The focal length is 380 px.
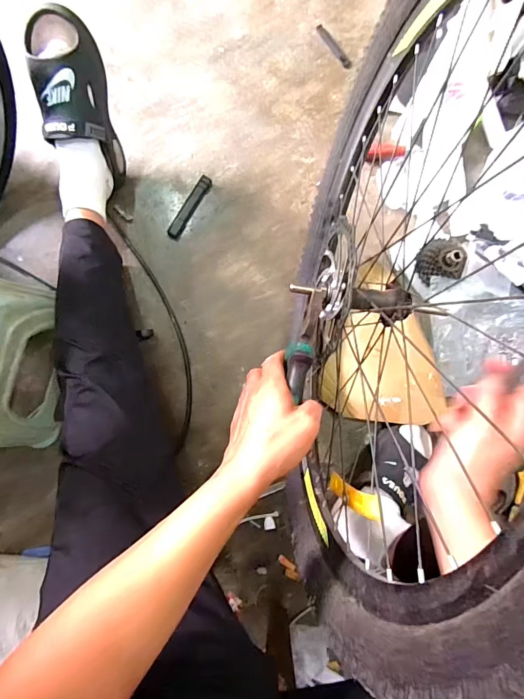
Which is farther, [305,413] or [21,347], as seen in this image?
[21,347]

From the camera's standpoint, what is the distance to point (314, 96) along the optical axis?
2.608 ft

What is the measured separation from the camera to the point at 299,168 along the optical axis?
78.0 cm

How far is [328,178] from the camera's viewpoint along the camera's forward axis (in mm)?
608

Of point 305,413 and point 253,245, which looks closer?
point 305,413

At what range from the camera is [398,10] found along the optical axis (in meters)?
0.390

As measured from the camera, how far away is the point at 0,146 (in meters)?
0.656

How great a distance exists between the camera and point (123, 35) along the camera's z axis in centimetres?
79.4

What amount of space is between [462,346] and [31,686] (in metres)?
0.782

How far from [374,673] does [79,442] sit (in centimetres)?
38.7

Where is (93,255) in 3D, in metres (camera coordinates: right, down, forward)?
(-0.269, -0.151, 0.614)

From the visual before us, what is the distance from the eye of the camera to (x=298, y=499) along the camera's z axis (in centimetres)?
52.9

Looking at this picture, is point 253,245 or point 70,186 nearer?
point 70,186

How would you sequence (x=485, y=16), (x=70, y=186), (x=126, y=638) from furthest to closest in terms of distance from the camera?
(x=485, y=16) > (x=70, y=186) > (x=126, y=638)

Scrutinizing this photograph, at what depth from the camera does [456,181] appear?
2.499 ft

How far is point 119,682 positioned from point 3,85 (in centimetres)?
77.8

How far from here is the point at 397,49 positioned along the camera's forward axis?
41.6 cm

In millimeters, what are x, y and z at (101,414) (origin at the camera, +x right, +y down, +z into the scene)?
(-206, 84, 494)

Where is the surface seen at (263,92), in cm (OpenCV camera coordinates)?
(0.4, -52.8, 79.0)

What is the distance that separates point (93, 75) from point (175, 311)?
396 mm

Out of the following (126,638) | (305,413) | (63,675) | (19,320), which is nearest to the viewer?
(63,675)

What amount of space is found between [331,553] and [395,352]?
0.391m

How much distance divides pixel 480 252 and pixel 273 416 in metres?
0.651
